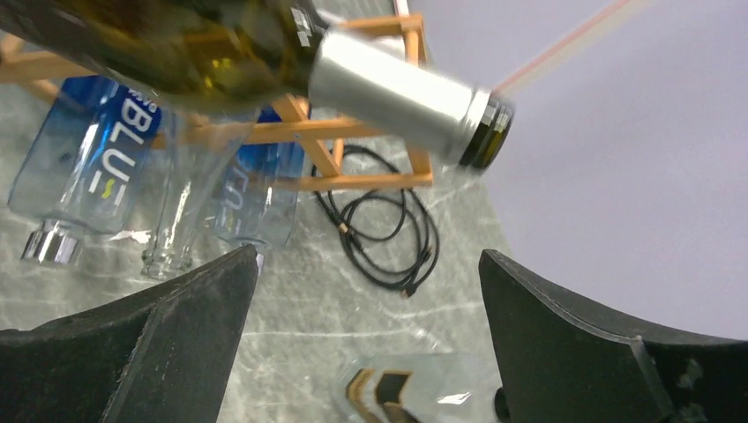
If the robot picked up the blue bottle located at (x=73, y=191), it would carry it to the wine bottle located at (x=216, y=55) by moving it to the right in the frame.
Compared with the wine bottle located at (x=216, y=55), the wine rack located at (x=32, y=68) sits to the left in the photo.
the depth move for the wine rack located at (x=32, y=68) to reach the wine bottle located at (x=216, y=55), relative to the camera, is closer
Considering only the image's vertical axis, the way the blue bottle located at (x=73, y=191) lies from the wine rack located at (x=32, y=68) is down.
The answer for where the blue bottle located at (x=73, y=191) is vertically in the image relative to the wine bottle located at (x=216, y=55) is down.
